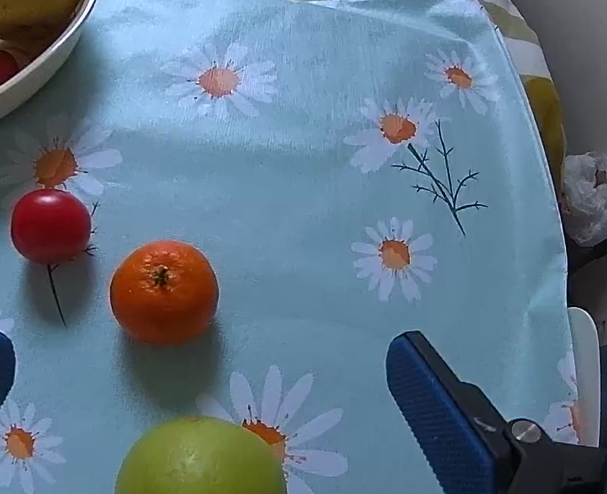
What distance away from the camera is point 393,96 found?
0.237 metres

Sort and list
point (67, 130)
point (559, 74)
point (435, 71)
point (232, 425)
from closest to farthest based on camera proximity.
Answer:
point (232, 425), point (67, 130), point (435, 71), point (559, 74)

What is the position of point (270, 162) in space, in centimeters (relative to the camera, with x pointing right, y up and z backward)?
(-1.5, 3.9, -20.3)

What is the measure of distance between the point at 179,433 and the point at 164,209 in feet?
0.334

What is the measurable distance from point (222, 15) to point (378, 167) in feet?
0.450

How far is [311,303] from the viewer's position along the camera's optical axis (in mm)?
178

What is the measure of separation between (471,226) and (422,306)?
0.052m

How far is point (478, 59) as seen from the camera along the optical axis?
268 mm

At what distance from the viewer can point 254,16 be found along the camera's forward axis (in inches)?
9.80

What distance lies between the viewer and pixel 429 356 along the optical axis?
10.2 cm

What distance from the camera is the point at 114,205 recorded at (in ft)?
0.588

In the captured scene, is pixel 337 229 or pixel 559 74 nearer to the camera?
pixel 337 229

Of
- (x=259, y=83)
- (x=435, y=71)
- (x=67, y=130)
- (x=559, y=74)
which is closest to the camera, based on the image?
(x=67, y=130)

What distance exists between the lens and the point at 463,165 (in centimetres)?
22.5

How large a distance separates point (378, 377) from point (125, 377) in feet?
0.320

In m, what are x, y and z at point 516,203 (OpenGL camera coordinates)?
(0.115, 0.020, -0.216)

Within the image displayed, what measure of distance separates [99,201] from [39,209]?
0.035 m

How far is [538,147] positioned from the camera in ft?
0.732

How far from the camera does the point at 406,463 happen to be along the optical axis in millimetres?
158

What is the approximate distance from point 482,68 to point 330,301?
0.196 m

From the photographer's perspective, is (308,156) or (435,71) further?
(435,71)

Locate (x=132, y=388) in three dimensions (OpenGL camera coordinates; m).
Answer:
(-0.061, -0.054, -0.150)

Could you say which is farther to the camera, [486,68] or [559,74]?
[559,74]
